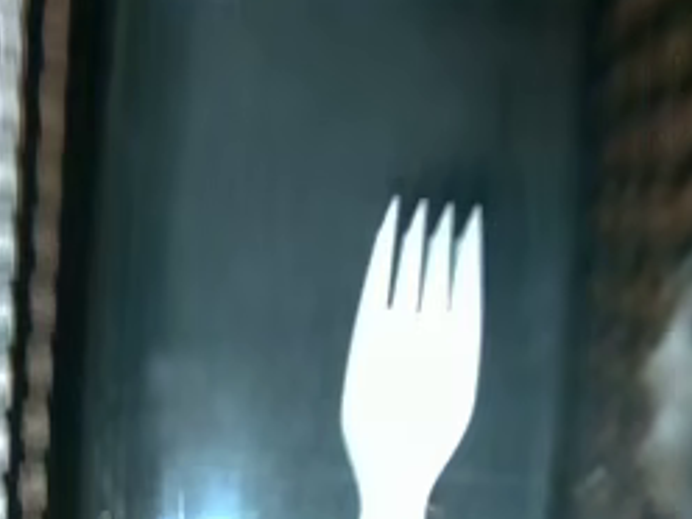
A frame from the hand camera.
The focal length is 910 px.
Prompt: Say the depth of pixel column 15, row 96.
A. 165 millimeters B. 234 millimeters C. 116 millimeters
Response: A

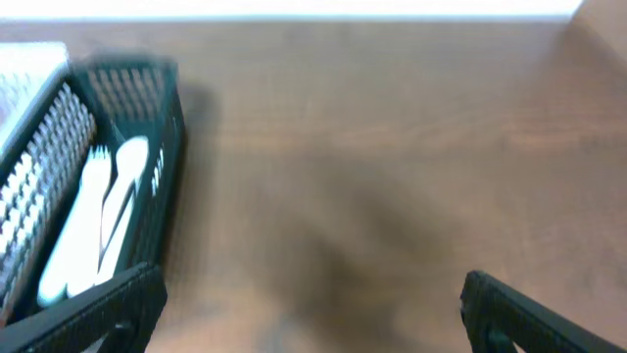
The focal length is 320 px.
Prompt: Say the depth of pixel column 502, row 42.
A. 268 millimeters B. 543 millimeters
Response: B

